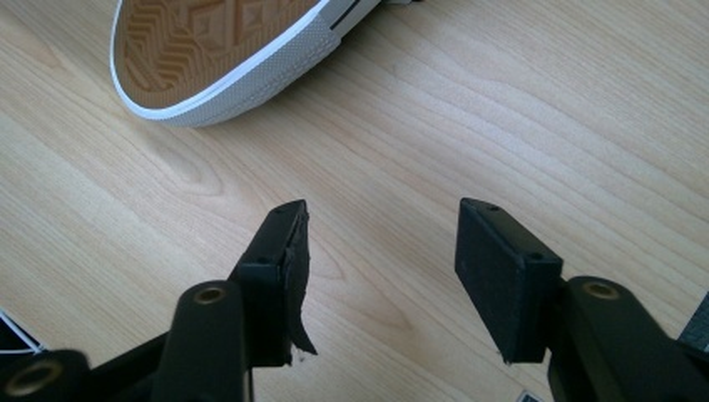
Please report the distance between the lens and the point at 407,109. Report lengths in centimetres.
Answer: Roughly 18.6 cm.
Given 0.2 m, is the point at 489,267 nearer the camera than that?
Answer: Yes.
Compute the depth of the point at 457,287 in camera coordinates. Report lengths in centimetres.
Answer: Roughly 17.6 cm.
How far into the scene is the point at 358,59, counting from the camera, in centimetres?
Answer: Roughly 19.0 cm.
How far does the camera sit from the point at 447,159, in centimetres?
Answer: Roughly 18.2 cm.
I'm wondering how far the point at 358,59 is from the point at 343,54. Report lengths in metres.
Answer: Roughly 0.008 m.
